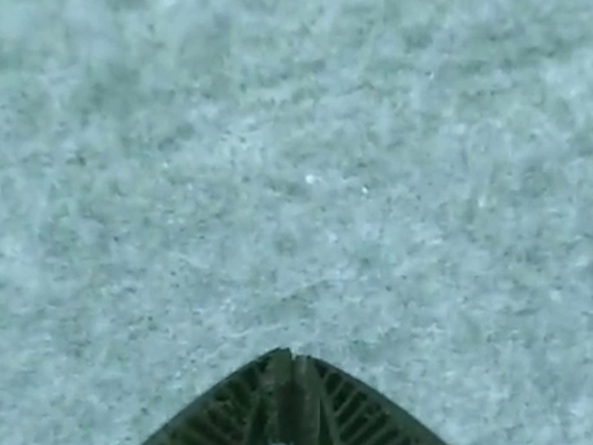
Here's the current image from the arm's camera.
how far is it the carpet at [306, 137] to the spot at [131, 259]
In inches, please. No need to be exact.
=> 2 in
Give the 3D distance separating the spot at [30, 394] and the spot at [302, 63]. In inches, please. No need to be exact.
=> 4 in
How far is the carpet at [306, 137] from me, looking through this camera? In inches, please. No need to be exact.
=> 5 in
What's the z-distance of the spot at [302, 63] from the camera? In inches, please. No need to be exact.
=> 5 in
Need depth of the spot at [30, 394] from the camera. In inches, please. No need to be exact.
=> 5 in
